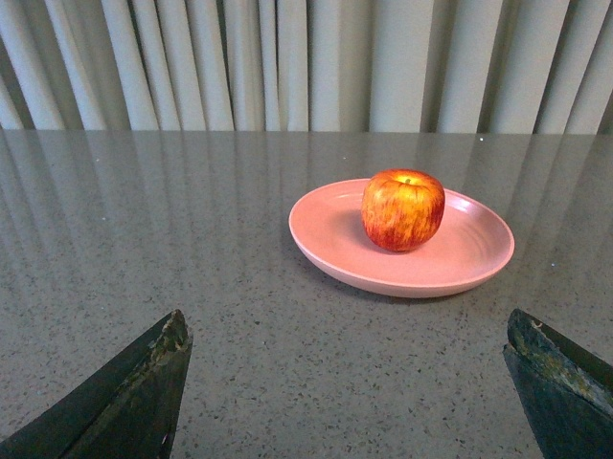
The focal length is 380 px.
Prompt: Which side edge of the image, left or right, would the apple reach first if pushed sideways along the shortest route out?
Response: right

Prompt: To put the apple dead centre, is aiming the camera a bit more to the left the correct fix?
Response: no

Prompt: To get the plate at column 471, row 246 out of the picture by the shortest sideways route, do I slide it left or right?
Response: right

